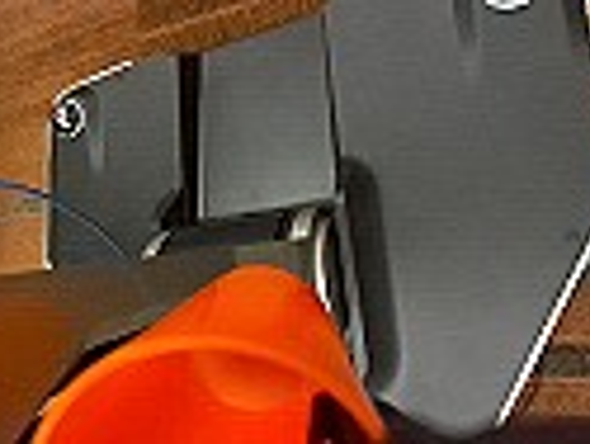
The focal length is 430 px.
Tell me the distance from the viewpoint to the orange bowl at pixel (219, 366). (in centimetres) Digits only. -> 16.5
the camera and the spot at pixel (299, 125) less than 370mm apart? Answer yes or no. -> no
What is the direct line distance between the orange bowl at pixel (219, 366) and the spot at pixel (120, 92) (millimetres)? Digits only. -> 494
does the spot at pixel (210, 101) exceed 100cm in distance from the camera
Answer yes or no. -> no
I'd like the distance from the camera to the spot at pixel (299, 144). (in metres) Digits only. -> 0.485
